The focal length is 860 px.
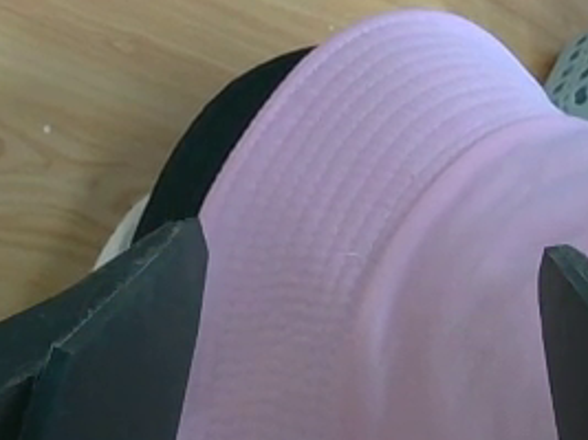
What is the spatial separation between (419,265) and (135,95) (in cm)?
19.8

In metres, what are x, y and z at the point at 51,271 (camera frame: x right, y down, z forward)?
(-0.088, 0.018, 0.326)

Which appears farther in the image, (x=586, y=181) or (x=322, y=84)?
(x=322, y=84)

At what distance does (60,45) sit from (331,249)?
7.14 inches

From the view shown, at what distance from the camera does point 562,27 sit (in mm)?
642

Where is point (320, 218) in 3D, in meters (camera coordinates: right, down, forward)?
(0.007, -0.001, 0.229)

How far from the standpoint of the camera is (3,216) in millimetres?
319

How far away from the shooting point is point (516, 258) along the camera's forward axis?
0.19 metres

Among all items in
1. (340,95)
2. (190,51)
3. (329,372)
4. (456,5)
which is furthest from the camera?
(456,5)

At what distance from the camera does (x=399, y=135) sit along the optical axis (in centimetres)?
23.6

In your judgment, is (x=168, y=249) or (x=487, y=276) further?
(x=487, y=276)

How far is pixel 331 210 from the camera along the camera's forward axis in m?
0.23

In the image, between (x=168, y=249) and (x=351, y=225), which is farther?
(x=351, y=225)

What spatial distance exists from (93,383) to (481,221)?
0.415 feet

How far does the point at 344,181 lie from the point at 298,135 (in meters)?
0.02

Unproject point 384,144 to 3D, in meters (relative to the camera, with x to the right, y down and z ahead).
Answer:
(0.025, -0.021, 0.235)

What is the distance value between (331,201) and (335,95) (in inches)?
1.40

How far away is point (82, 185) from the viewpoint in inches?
13.47

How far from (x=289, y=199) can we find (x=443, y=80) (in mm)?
59

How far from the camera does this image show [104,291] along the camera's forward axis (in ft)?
0.37

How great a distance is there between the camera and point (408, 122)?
238mm

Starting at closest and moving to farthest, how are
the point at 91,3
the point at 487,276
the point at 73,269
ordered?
1. the point at 487,276
2. the point at 73,269
3. the point at 91,3

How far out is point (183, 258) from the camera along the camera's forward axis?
0.14 metres
